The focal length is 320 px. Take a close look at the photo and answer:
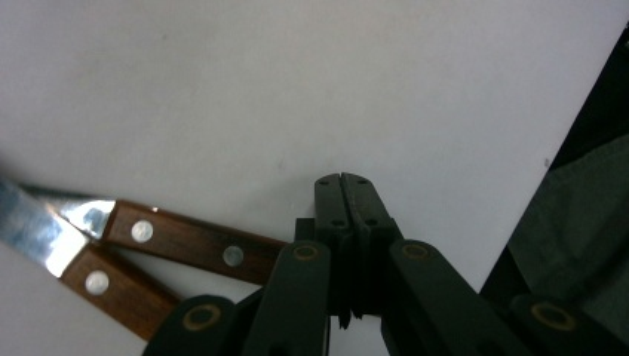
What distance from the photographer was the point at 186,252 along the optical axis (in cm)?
9.7

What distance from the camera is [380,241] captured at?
0.244 feet

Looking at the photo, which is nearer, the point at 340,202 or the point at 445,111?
the point at 340,202

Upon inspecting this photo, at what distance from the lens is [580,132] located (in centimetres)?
19.3

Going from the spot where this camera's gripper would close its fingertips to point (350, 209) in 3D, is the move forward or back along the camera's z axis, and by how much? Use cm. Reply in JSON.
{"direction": "back", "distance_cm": 3.1}

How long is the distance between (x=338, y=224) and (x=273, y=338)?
35 mm

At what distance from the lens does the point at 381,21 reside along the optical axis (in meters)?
0.12

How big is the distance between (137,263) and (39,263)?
0.085 feet

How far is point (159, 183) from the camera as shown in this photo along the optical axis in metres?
0.10

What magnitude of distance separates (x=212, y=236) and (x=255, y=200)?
0.02 m

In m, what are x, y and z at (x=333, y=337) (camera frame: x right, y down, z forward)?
(0.006, 0.054, 0.108)

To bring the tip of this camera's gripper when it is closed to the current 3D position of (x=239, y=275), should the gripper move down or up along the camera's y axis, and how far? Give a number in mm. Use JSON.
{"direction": "down", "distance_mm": 22}

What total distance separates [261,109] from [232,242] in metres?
0.05

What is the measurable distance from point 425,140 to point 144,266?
0.349 ft

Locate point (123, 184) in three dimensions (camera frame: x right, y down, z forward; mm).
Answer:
(-60, 2, 101)

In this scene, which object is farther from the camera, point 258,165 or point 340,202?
point 258,165

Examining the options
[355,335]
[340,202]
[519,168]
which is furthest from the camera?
[519,168]

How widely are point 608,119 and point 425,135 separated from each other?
0.15m

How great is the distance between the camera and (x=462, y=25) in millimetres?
127

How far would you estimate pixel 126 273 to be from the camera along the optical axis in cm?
9.1

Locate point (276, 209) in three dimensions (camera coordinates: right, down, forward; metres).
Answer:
(-0.013, 0.011, 0.110)

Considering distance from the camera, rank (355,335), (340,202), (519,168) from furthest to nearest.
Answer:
(519,168) → (355,335) → (340,202)

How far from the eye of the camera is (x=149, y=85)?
0.343ft

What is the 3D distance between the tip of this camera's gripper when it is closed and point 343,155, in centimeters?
1.6

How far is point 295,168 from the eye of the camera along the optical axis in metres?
0.11

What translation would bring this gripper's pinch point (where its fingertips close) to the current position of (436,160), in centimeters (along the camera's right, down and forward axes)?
(3.7, -1.4, 0.9)
